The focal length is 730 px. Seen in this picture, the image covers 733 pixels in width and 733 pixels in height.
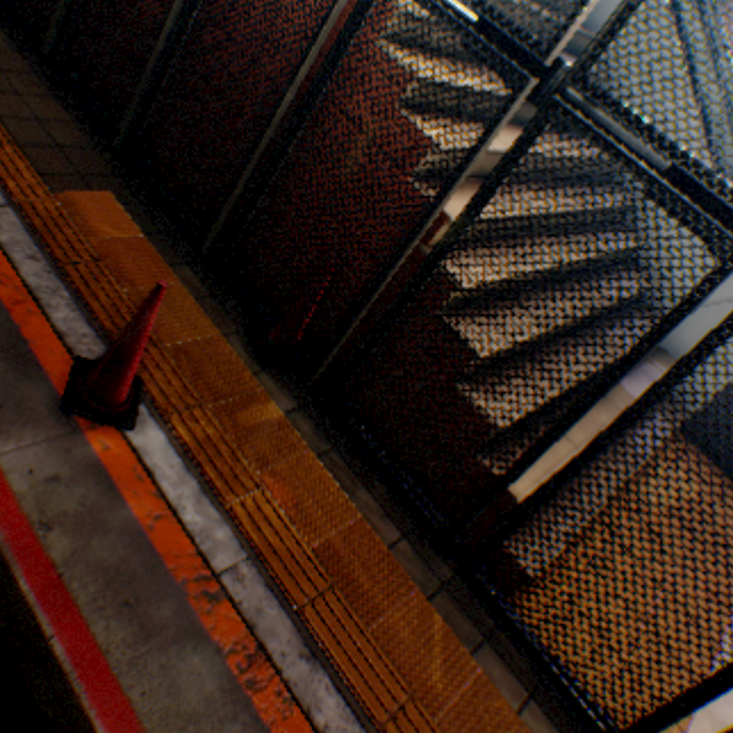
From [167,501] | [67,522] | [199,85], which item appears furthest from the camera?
[199,85]

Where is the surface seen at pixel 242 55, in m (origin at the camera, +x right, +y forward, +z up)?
(-0.84, 4.59, 2.09)

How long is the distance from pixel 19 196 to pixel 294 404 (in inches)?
90.7

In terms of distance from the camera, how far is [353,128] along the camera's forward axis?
13.9ft

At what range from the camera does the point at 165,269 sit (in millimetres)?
4990

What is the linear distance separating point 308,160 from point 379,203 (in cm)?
60

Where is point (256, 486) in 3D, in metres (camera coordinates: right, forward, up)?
(-0.63, 4.14, -0.64)

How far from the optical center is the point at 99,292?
444 cm

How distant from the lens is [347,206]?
14.3 ft

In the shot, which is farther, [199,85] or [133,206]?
[133,206]

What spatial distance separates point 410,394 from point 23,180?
3.02 metres

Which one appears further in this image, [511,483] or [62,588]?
[511,483]

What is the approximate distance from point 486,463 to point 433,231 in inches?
56.1

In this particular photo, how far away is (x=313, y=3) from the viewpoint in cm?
451

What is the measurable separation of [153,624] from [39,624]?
48 centimetres

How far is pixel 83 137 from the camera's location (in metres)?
5.56

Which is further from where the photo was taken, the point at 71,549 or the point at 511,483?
the point at 511,483

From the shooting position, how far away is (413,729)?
3.70 m

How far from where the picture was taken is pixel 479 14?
3.61 m

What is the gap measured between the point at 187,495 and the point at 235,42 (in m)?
2.93

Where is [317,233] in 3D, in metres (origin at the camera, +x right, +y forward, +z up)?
(-0.35, 4.88, 0.93)

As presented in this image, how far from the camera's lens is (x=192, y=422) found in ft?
13.7

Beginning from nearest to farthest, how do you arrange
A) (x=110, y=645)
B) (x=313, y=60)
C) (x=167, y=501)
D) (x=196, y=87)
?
(x=110, y=645), (x=167, y=501), (x=313, y=60), (x=196, y=87)
